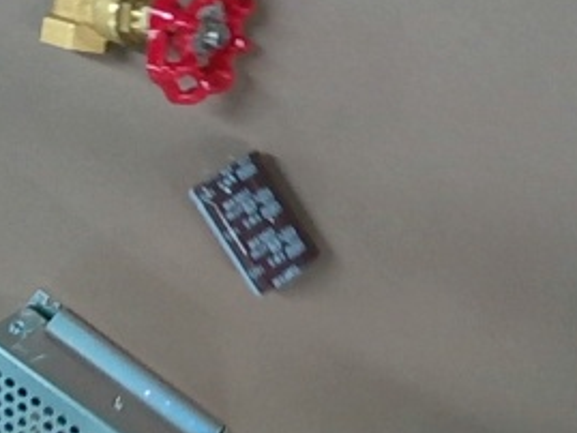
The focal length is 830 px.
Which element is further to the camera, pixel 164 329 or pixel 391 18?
pixel 164 329

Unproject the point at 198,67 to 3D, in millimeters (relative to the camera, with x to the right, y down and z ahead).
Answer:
(-30, -50, 279)

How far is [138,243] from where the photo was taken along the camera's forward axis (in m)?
0.34

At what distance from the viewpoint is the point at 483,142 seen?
301mm

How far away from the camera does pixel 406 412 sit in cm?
33.2

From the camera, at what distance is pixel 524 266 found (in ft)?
1.01

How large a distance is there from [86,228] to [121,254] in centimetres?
1.7

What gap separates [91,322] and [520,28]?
0.21 metres

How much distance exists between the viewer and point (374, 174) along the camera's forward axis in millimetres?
312

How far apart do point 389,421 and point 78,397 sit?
0.397 ft

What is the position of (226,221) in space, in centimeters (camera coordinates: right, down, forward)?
(-2.2, 0.2, 29.9)

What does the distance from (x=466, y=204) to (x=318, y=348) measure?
0.08 meters

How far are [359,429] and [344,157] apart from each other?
11.1cm

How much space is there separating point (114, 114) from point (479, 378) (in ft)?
0.57

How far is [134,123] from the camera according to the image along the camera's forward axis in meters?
0.33

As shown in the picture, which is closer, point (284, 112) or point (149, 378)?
point (284, 112)

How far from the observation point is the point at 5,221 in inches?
13.70

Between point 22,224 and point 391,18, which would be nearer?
point 391,18

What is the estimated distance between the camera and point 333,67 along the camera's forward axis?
30.6 centimetres

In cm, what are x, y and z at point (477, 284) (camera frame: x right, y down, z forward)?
(7.2, 2.6, 31.4)

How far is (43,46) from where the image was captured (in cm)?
32.7
